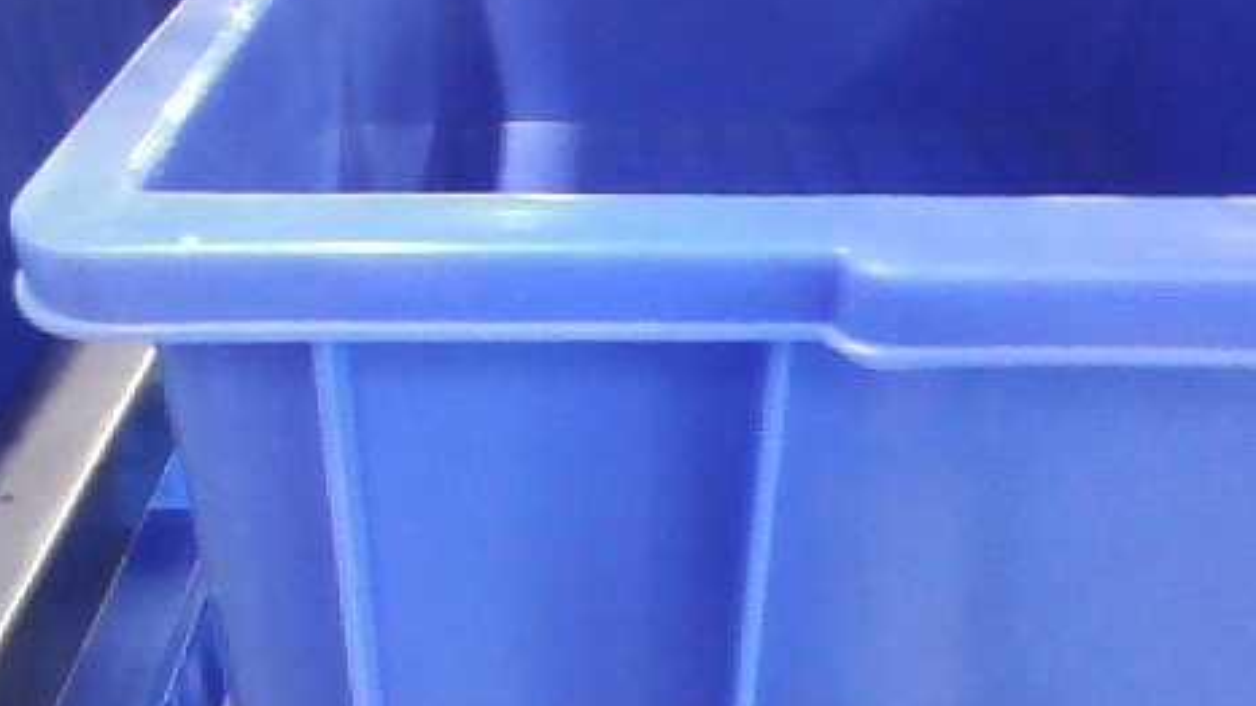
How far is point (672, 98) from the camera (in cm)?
64.5
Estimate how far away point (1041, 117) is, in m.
0.65
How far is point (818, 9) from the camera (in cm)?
62.3
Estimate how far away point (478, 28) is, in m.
0.63
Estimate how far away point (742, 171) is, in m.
0.61
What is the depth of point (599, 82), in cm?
64.6
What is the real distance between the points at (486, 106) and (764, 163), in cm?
14.2
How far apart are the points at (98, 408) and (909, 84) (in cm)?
41.4
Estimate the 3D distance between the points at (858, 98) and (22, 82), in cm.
37.9
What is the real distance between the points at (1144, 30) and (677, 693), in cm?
47.8
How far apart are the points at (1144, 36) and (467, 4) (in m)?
0.31
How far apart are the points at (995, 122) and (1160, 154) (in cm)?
8.9
